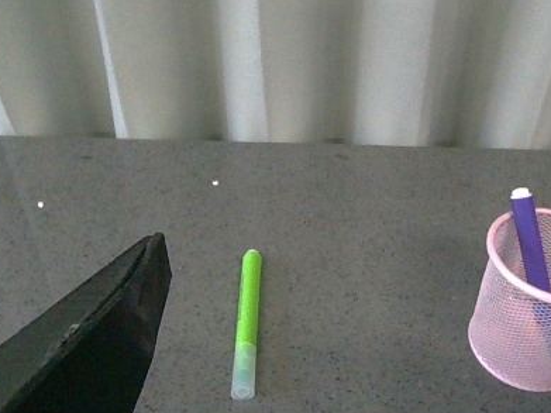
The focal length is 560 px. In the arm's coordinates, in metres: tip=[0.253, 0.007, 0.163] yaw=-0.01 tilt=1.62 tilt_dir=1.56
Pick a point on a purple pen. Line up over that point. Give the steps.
Purple pen: at (523, 199)
Where the gripper would land: below the picture
Gap right in the picture ~ 0.123 m
Gap up in the picture ~ 0.246 m
Picture right, in the arm's axes = (cos(yaw), sin(yaw)) = (cos(-0.01), sin(-0.01)) = (1.000, -0.010)
Picture up, in the arm's axes = (-sin(yaw), cos(yaw)) = (0.010, 1.000)
Move = gap right * picture right + gap up * picture up = 0.123 * (1.000, -0.010) + 0.246 * (0.010, 1.000) = (0.125, 0.245) m
Goal = tip + move = (0.253, 0.007) + (0.125, 0.245) = (0.378, 0.252) m
Distance to move = sqrt(0.125**2 + 0.245**2) = 0.275 m
Already lined up (within 0.02 m)? 0.275 >= 0.02, so no
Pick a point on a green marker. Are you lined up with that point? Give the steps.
Green marker: at (250, 284)
Where the gripper would land: below the picture
Gap right in the picture ~ -0.074 m
Gap up in the picture ~ 0.267 m
Picture right, in the arm's axes = (cos(yaw), sin(yaw)) = (cos(-0.01), sin(-0.01)) = (1.000, -0.010)
Picture up, in the arm's axes = (-sin(yaw), cos(yaw)) = (0.010, 1.000)
Move = gap right * picture right + gap up * picture up = -0.074 * (1.000, -0.010) + 0.267 * (0.010, 1.000) = (-0.071, 0.268) m
Goal = tip + move = (0.253, 0.007) + (-0.071, 0.268) = (0.182, 0.275) m
Distance to move = sqrt((-0.071)**2 + 0.268**2) = 0.277 m
Lined up (within 0.02 m)? 0.277 >= 0.02, so no
